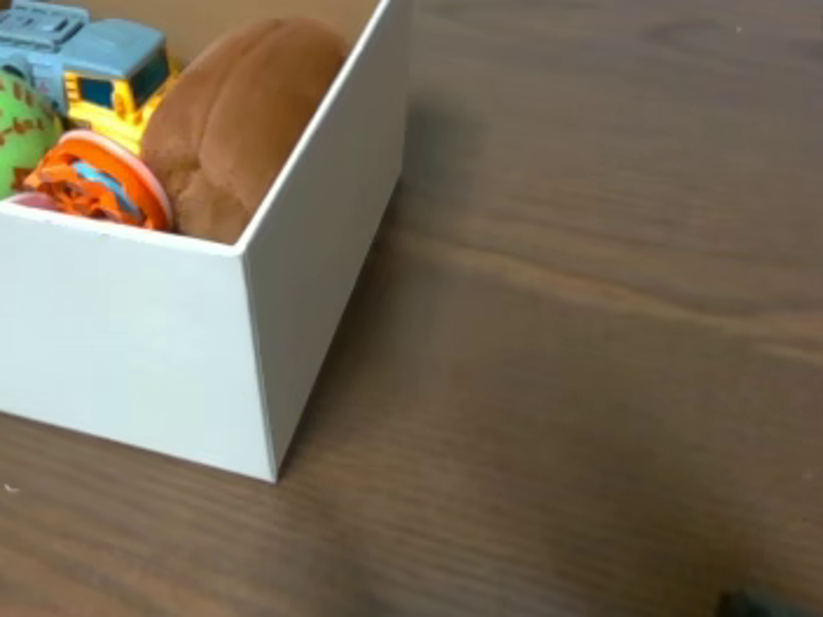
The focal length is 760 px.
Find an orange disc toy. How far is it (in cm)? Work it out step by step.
Location: (90, 176)
Edge pixels: (46, 155), (169, 217)
Size in pixels = sqrt((169 - 46)**2 + (217 - 155)**2) = 138 px
Real size ~ 4.8 cm
Distance = focal length * real size / size in pixels = 760 * 4.8 / 138 = 26.4 cm
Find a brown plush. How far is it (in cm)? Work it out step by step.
Location: (241, 104)
Edge pixels: (175, 211), (291, 19)
Size in pixels = sqrt((291 - 175)**2 + (211 - 19)**2) = 224 px
Real size ~ 8.4 cm
Distance = focal length * real size / size in pixels = 760 * 8.4 / 224 = 28.5 cm
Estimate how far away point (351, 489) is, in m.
0.255
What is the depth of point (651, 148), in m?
0.385
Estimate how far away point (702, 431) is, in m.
0.271
